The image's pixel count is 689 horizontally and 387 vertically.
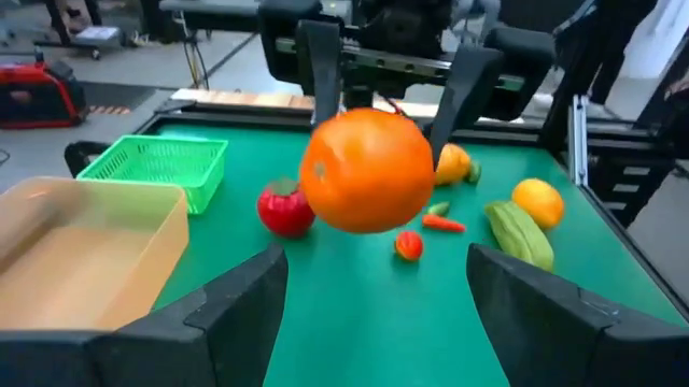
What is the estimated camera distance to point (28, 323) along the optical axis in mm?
321

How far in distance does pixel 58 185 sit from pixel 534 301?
0.493 metres

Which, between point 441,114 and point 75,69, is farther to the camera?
point 75,69

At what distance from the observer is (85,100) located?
2382 millimetres

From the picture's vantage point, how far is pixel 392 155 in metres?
0.166

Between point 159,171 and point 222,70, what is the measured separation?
2.982m

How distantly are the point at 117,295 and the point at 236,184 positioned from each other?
252mm

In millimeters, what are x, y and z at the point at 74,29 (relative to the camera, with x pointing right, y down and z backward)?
(-2706, -1662, -3423)

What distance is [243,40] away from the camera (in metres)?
3.836

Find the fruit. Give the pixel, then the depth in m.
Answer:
(366, 171), 0.163 m

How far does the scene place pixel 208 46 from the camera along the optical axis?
3617 mm

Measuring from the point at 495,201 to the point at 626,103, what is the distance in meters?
3.462

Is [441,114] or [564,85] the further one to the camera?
[564,85]

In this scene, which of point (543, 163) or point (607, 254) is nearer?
point (607, 254)

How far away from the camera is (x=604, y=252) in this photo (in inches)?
17.17

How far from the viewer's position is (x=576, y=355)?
0.205ft

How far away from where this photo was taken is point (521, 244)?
39.6 cm

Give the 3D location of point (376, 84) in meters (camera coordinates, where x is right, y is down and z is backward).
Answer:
(0.021, -0.082, -0.255)
